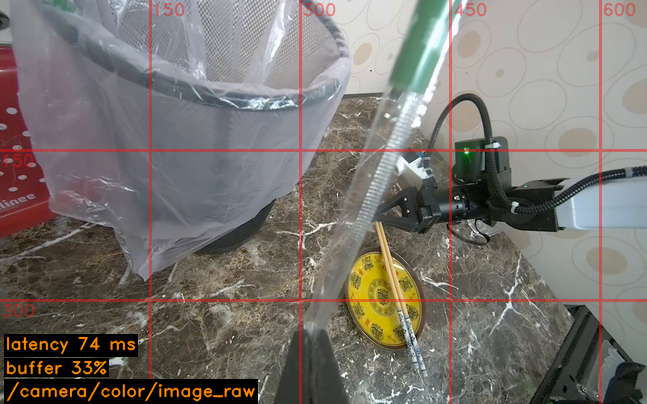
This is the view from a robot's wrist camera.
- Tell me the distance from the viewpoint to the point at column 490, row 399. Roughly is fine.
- It's roughly 41 cm from the lens.
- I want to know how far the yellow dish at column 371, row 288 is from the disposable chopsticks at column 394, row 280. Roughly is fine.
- ~4 cm
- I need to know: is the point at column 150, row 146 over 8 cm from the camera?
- yes
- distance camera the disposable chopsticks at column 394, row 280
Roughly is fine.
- That's 43 cm.
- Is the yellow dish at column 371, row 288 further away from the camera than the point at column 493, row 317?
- no
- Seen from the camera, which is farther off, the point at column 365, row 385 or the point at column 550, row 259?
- The point at column 550, row 259 is more distant.
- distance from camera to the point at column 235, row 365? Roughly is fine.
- 30 cm.
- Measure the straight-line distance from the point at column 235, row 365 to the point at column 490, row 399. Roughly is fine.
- About 40 cm apart.
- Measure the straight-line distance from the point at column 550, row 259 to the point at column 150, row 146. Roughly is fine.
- 86 cm
